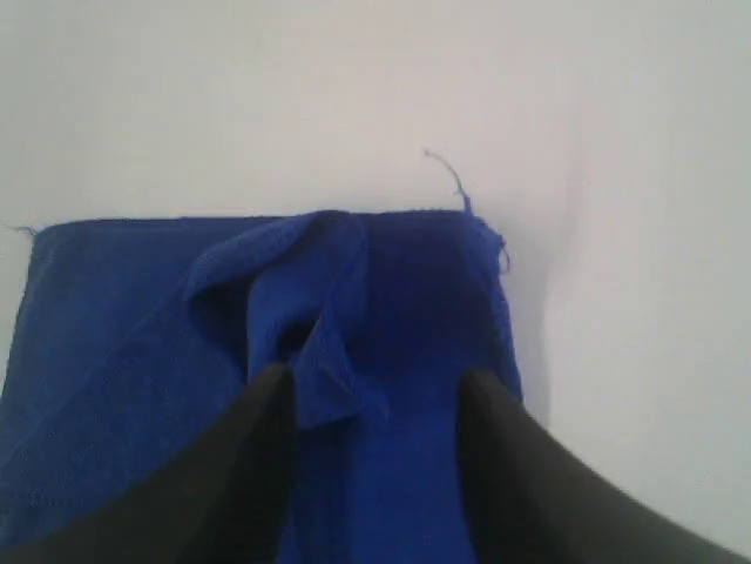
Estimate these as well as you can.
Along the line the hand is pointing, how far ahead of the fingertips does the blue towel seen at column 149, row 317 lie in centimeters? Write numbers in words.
fourteen centimetres
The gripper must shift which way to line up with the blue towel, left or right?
left
